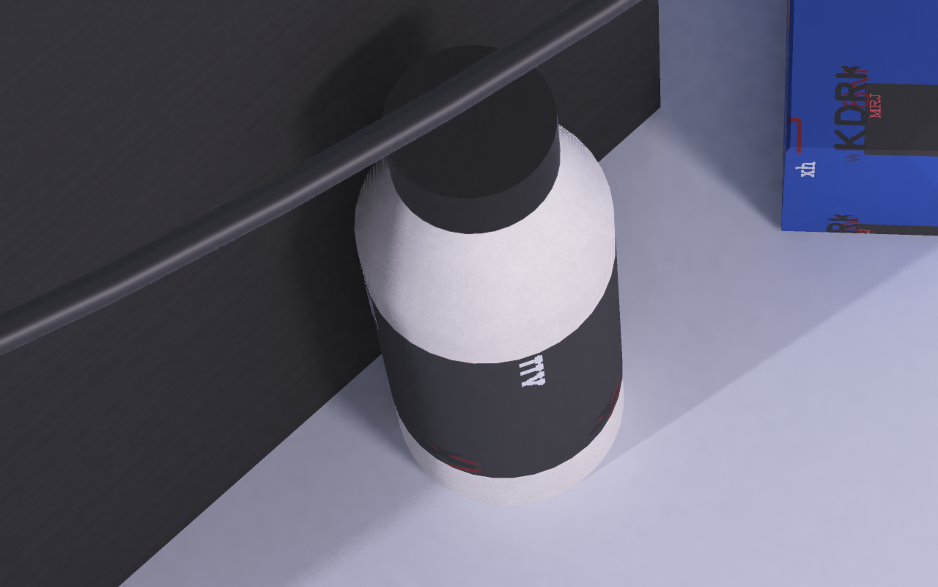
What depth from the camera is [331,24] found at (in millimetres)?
465

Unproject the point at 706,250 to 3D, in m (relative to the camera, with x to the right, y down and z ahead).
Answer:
(0.051, -0.009, 0.581)

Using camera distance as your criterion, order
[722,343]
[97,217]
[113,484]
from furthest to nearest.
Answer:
[722,343]
[113,484]
[97,217]

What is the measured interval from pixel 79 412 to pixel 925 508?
17.5 cm

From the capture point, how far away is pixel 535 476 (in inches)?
21.52

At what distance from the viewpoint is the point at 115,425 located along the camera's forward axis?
1.665ft

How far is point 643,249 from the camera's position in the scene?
0.582 m

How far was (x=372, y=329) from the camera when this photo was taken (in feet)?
1.851

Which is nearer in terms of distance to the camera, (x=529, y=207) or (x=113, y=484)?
(x=529, y=207)

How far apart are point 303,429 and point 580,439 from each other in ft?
0.208

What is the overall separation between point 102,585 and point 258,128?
4.90 inches

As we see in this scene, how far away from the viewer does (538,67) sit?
538 mm

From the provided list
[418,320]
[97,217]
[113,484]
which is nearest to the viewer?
[97,217]

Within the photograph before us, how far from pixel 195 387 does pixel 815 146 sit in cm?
13.4

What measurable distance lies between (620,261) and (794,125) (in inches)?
2.06

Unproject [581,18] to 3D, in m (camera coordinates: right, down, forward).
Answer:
(0.010, -0.025, 0.253)

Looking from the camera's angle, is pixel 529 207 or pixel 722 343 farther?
pixel 722 343

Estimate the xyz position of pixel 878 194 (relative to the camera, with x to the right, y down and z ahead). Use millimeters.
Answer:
(85, -21, 563)

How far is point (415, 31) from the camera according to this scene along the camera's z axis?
0.490 m

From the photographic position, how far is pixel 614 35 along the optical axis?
0.554m

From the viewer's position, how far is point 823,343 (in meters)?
0.570

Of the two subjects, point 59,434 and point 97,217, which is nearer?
point 97,217

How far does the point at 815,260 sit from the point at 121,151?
18.9 centimetres
